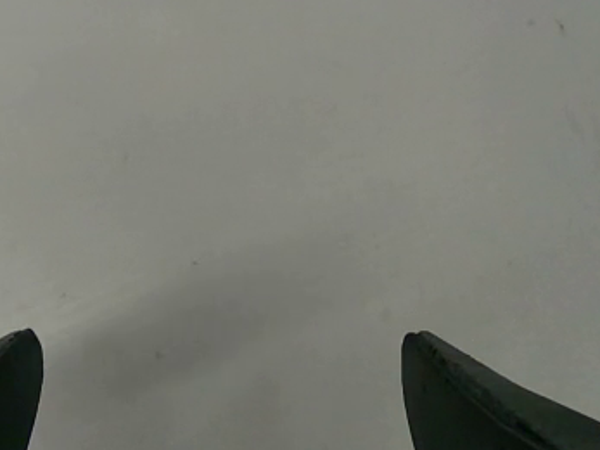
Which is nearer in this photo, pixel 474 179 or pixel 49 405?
pixel 49 405

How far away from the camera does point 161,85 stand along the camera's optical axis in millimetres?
289

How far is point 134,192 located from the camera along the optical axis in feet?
0.901

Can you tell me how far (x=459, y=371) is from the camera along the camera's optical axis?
116 millimetres

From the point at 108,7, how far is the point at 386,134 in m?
0.134

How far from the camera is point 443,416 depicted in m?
0.120

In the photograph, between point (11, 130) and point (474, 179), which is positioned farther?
point (474, 179)

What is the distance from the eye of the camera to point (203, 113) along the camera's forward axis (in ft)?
0.955

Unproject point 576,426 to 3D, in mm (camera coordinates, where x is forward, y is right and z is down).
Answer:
(93, 37, 27)

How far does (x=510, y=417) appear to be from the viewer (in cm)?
9.5

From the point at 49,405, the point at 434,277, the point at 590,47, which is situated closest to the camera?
the point at 49,405

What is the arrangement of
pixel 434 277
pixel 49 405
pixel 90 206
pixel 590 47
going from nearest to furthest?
pixel 49 405 < pixel 90 206 < pixel 434 277 < pixel 590 47

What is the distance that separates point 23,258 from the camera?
25.6 centimetres

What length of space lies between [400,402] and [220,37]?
6.92 inches

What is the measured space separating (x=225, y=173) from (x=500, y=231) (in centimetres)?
13.0

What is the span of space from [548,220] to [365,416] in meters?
0.130

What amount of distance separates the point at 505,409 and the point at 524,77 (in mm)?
277

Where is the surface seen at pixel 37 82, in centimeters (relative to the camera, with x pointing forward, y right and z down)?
(27.3, -10.7, -5.8)

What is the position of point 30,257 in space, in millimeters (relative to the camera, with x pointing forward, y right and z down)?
(257, -105, 12)

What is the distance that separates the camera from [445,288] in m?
0.307

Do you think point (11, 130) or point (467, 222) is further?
point (467, 222)

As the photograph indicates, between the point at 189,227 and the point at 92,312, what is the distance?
0.052 metres

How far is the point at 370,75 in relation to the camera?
1.048ft
